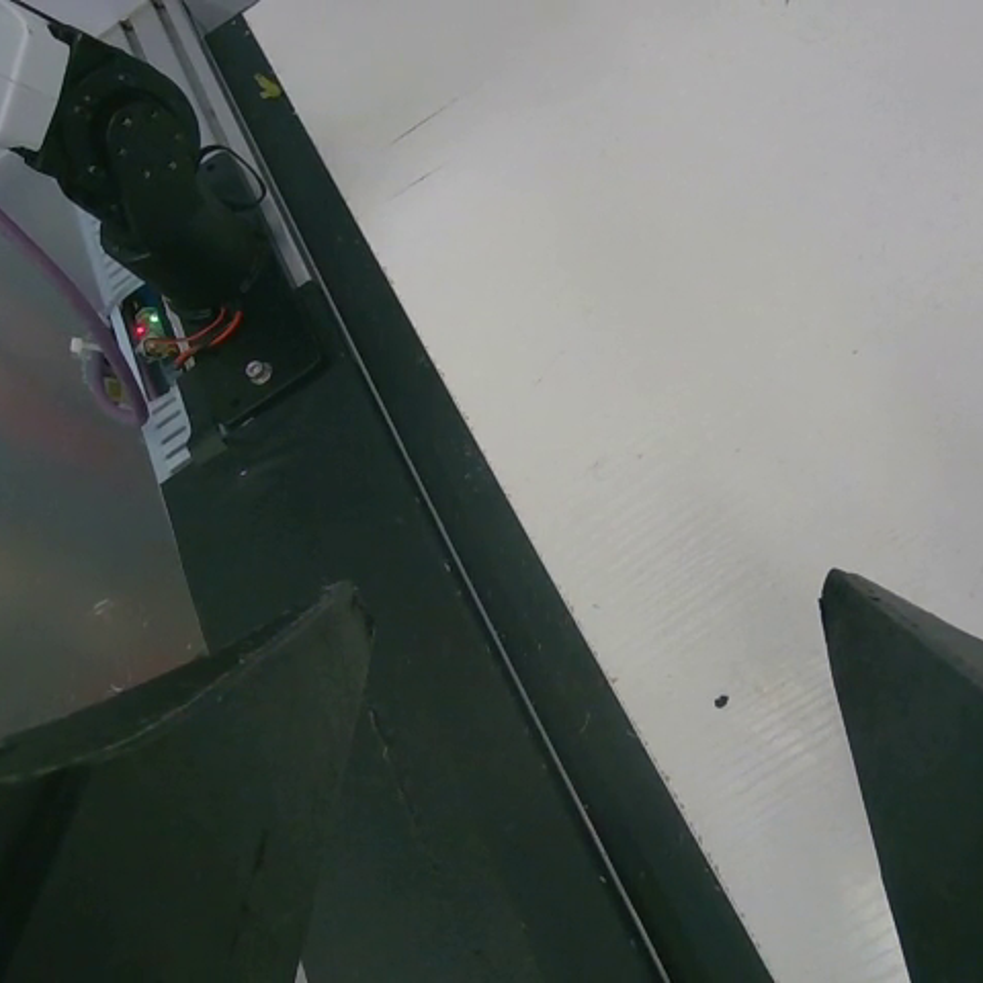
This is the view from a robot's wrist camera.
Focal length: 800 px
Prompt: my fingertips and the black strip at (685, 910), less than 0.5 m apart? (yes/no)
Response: Yes.

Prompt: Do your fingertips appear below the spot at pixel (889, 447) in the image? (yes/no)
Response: Yes.

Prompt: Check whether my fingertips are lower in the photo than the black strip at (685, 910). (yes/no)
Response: No.

